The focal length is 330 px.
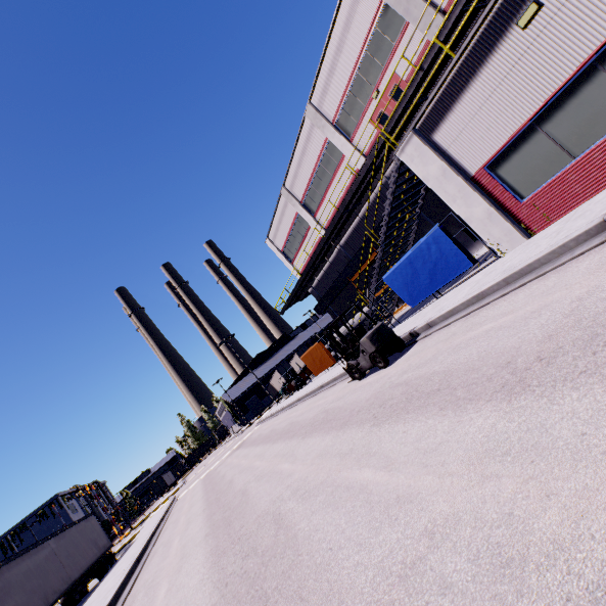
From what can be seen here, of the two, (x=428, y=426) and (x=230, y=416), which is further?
(x=230, y=416)

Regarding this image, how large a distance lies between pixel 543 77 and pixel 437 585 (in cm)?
1042

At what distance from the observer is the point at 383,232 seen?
14.2m

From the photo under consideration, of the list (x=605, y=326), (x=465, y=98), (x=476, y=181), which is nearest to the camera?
(x=605, y=326)

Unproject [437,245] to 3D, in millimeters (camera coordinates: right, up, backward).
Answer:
(4970, 2107, -12265)

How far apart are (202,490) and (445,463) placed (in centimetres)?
2151

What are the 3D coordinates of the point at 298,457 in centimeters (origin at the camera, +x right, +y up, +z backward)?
(-12, -413, -871)

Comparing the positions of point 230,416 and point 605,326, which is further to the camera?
point 230,416

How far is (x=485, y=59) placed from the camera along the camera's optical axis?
8549 mm

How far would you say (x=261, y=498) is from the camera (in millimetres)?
7938

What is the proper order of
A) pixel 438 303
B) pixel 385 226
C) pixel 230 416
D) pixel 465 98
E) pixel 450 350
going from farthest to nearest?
pixel 230 416 → pixel 385 226 → pixel 438 303 → pixel 465 98 → pixel 450 350

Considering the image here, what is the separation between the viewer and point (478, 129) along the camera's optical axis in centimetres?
949

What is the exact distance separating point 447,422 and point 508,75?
8978mm

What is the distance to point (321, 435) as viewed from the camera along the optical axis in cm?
893

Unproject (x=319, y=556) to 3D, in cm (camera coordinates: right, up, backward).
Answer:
(18, -289, -372)

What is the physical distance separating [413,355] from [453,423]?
202 inches

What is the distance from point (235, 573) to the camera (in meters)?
5.06

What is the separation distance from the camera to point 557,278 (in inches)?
231

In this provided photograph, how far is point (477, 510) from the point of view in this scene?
8.55 ft

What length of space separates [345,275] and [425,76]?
15.4 metres

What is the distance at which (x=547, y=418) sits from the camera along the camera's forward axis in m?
2.94

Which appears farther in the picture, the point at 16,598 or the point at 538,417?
the point at 16,598

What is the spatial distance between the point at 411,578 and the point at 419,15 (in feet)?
68.7
